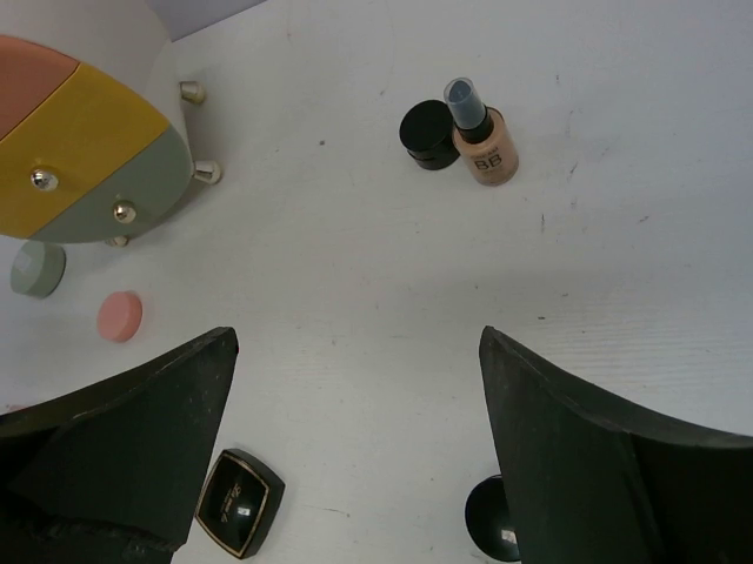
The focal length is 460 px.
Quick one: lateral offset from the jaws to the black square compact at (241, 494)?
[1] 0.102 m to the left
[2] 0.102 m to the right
[1]
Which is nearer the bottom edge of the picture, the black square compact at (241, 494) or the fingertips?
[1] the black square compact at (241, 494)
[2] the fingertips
[1]
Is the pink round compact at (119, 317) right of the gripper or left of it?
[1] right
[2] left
[2]
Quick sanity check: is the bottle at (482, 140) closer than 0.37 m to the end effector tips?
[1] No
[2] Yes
[2]
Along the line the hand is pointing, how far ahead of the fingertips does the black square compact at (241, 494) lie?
0.021 m.
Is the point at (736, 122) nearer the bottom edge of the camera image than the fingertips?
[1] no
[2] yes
[1]
